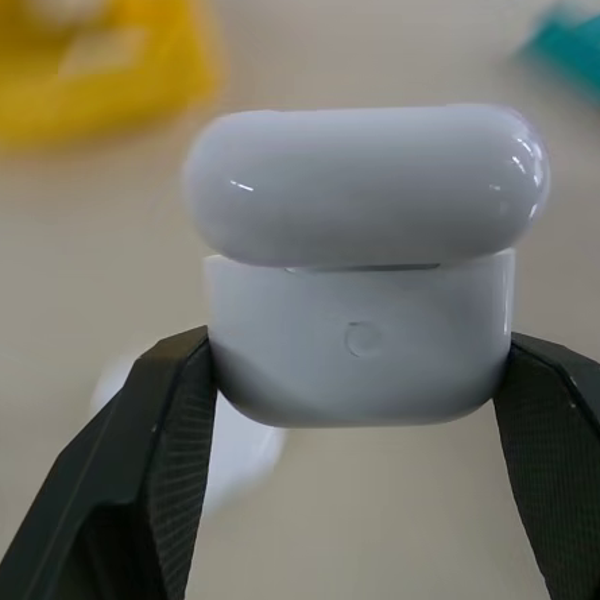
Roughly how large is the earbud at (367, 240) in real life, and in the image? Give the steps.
Physical span ≈ 4.9 cm
Opposite edges: (363, 109), (374, 423)
Span in pixels = √((374 − 363)² + (423 − 109)²) = 314 px
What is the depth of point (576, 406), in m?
0.068
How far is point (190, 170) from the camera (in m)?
0.075
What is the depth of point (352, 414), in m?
0.088
